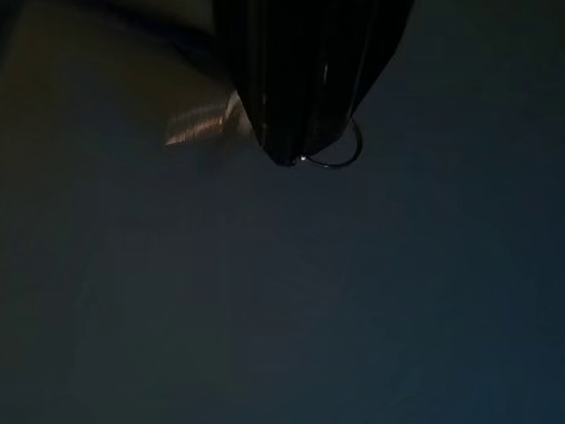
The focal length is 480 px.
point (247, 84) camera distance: 8 centimetres.
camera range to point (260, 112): 9 centimetres.
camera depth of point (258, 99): 8 centimetres.
